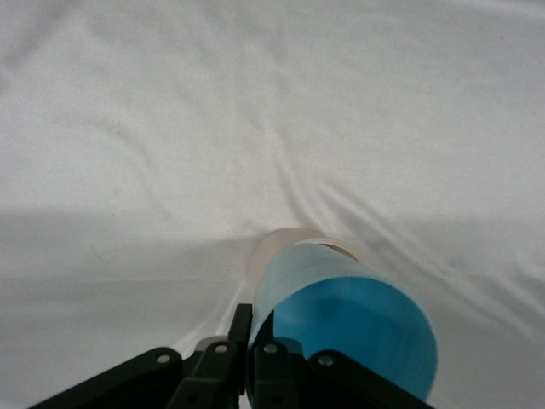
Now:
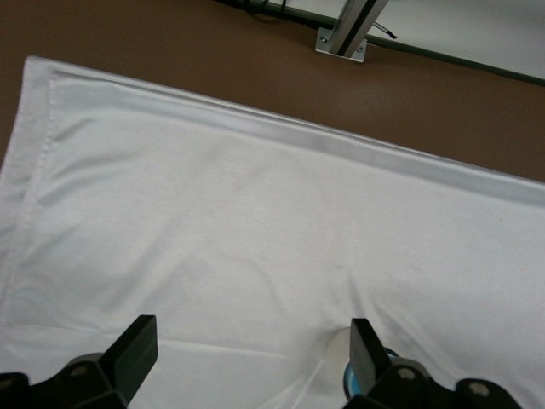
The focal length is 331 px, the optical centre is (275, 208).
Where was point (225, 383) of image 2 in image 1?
[91, 336]
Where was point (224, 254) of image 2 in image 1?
[49, 131]
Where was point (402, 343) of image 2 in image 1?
[366, 244]
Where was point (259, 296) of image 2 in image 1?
[124, 195]
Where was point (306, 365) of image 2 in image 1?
[219, 292]
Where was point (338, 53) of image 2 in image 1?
out of view
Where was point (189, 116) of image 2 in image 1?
out of view
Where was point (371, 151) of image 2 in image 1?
out of view
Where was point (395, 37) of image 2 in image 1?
out of view
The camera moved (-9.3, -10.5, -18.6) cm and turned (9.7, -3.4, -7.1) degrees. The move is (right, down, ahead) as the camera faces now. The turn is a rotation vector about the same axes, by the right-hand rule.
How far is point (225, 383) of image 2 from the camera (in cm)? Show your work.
Same point in image 1: (91, 336)
Lens distortion: small
Corrected for the turn = (91, 336) rotated by (-9.7, 3.4, 7.1) degrees = (85, 375)
Disparity in x = 85 − 225 = -140 px
Pixels from centre = 85 − 275 = -190 px
Depth = (focal length × move right − pixels from centre × move ahead) / disparity = (331 × (-9.3) − (-190) × (-18.6)) / (-140) = (-3078.3 − 3534) / (-140) = -6612.3 / (-140) = 47.2 cm
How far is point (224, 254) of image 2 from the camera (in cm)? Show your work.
Same point in image 1: (49, 131)
Lens distortion: small
Corrected for the turn = (49, 131) rotated by (-9.7, 3.4, 7.1) degrees = (90, 166)
Disparity in x = 90 − 224 = -134 px
Pixels from centre = 90 − 275 = -185 px
Depth = (focal length × move right − pixels from centre × move ahead) / disparity = (331 × (-9.3) − (-185) × (-18.6)) / (-134) = (-3078.3 − 3441) / (-134) = -6519.3 / (-134) = 48.7 cm
